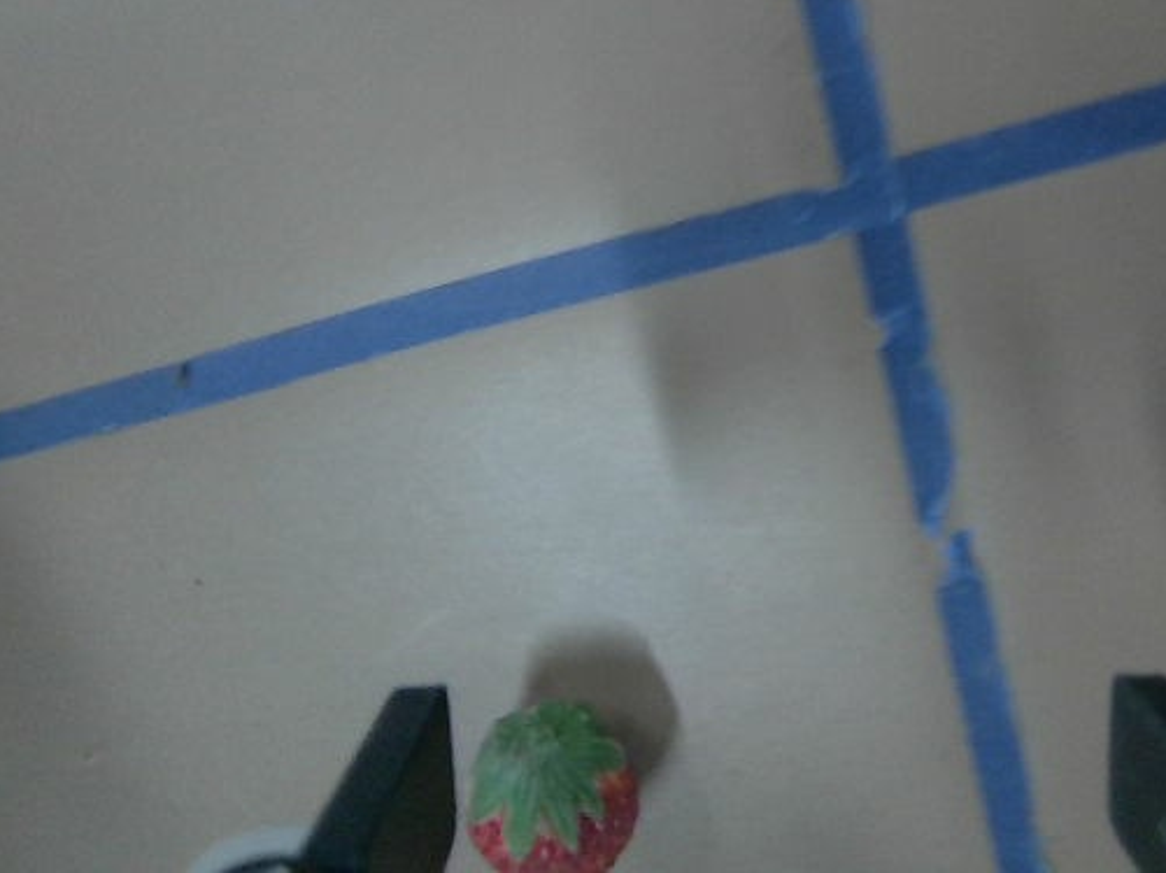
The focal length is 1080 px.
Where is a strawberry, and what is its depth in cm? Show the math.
Position in the image: (552, 808)
Endpoints: (471, 786), (636, 786)
Size in the image = 636 − 471 = 165 px
True size ≈ 3.1 cm
Distance from the camera = focal length × true size ÷ size in the image = 1080 × 3.1 ÷ 165 = 20.3 cm
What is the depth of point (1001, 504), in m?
0.20
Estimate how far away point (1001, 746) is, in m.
0.20
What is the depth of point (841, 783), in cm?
20.9
